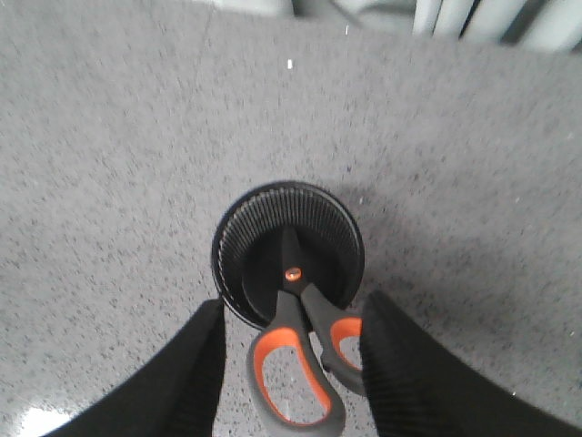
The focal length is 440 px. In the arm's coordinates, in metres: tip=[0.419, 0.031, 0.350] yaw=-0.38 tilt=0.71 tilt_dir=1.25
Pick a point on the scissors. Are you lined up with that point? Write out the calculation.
Scissors: pixel (334, 325)
Spot straight below the gripper: (307, 348)
Gap right in the image ≈ 0.014 m
Gap up in the image ≈ 0.011 m
Image right, in the arm's axes = (cos(yaw), sin(yaw)) = (cos(-0.38), sin(-0.38)) = (0.929, -0.371)
Image up, in the arm's axes = (-sin(yaw), cos(yaw)) = (0.371, 0.929)
Move = gap right × image right + gap up × image up = 0.014 × (0.929, -0.371) + 0.011 × (0.371, 0.929) = (0.017, 0.005) m
Target = tip + move = (0.419, 0.031) + (0.017, 0.005) = (0.436, 0.036) m
Distance to move = √(0.017² + 0.005²) = 0.018 m
Lined up (within 0.02 m)? 0.018 < 0.02, so yes
